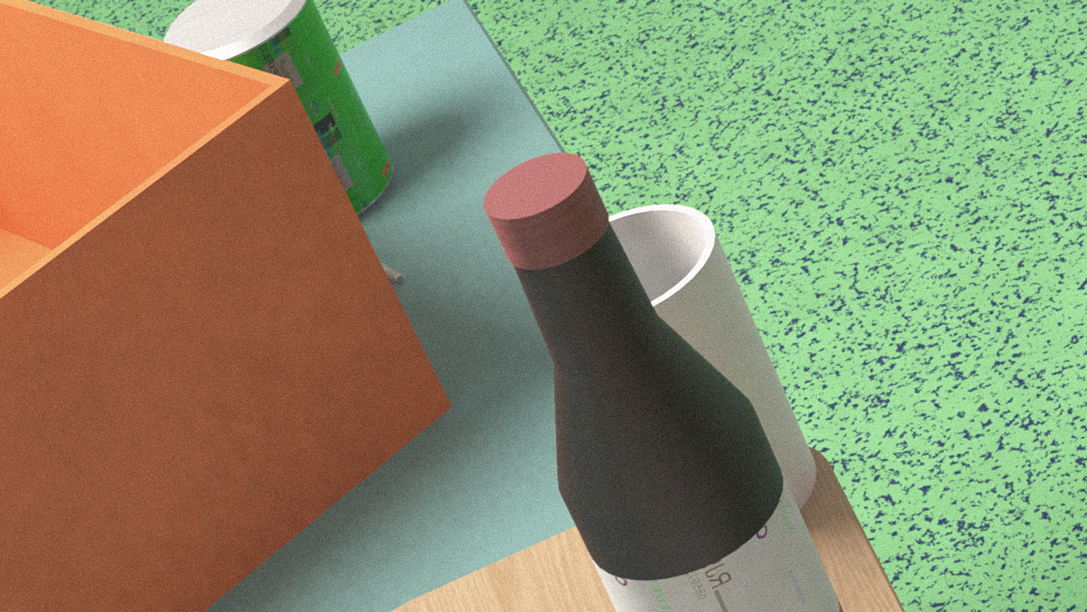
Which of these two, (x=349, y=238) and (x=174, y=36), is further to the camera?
(x=174, y=36)

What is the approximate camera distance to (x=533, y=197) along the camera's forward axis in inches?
36.03

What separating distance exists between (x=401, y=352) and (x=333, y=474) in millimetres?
59

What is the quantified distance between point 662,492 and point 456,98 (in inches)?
29.86

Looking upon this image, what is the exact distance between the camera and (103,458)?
1.351 metres

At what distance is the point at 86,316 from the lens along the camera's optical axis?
1.332 meters

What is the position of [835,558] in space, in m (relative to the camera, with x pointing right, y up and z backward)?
(0.096, -0.083, -1.128)

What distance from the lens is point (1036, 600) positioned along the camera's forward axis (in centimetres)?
219.1

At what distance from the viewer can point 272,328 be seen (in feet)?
4.548

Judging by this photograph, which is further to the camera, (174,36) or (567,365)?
(174,36)

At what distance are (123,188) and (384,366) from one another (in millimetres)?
211

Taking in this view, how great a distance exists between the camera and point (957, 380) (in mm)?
2420

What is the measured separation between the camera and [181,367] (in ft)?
4.474

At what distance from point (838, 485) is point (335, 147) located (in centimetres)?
49.6

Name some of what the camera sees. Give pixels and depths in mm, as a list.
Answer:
- bottle [648, 422]: 937 mm

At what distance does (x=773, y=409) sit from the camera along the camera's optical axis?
114.3 centimetres

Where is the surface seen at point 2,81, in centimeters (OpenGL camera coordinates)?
(-25.4, 10.6, -160.7)

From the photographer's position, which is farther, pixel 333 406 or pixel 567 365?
pixel 333 406
